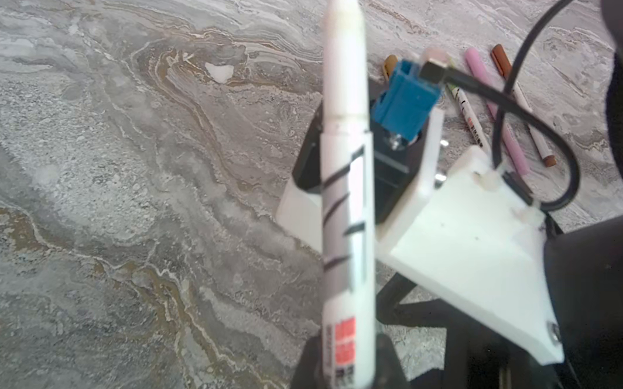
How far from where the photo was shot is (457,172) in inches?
4.52

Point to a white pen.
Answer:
(345, 181)

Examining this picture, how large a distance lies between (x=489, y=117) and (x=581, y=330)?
294 mm

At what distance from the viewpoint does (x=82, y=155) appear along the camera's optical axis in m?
0.25

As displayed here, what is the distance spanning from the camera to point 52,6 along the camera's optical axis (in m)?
0.29

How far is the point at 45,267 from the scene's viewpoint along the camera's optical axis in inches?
9.00

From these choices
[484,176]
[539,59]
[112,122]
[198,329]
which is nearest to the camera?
[484,176]

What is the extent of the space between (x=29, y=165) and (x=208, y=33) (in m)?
0.15

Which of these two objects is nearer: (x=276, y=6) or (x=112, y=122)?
(x=112, y=122)

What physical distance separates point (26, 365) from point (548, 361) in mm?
224

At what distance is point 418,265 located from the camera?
110mm

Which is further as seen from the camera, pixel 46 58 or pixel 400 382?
pixel 46 58

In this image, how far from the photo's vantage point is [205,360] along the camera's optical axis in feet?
0.76

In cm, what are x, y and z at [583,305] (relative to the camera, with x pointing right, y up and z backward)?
(8.1, -3.0, -11.5)

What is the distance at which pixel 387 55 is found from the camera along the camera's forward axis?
0.36m

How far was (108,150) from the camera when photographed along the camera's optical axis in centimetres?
26.0

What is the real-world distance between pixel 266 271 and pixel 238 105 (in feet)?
0.38

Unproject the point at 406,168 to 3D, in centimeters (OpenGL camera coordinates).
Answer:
(2.6, 0.7, -10.5)
